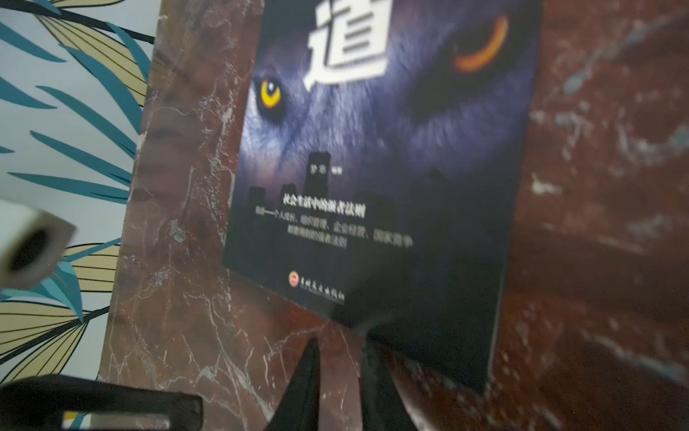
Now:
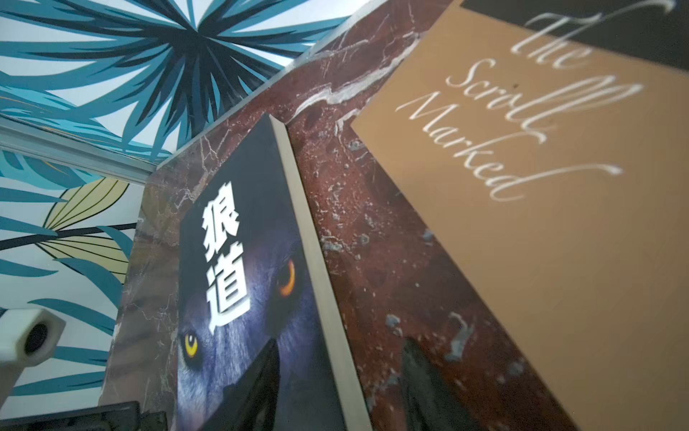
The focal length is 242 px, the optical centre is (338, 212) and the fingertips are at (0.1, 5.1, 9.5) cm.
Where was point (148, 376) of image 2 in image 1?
[191, 166]
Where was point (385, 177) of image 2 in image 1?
out of view
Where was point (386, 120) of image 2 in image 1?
out of view
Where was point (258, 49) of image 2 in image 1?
out of view
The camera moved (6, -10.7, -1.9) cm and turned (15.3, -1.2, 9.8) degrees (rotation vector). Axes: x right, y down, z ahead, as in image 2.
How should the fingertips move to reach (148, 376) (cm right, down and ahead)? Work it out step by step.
Same point in image 1: (191, 166)
Lens distortion: small, but non-square pixels can throw off triangulation
Estimated depth ≈ 23.4 cm
Right of the camera ≈ -18.4 cm
Down from the camera ≈ 14.9 cm
Offset = (right, down, depth) − fingertips = (-18.4, 14.9, 23.4) − (0.1, 5.1, 9.5) = (-18.5, 9.8, 13.9) cm
Between the fingers? no
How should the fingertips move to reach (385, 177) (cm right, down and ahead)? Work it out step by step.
Same point in image 1: out of view, so can't triangulate
Estimated depth ≈ 12.1 cm
Right of the camera ≈ 2.3 cm
Down from the camera ≈ -1.6 cm
Offset = (right, down, depth) − fingertips = (2.3, -1.6, 12.1) − (0.1, 5.1, 9.5) = (2.2, -6.7, 2.6) cm
Between the fingers? no
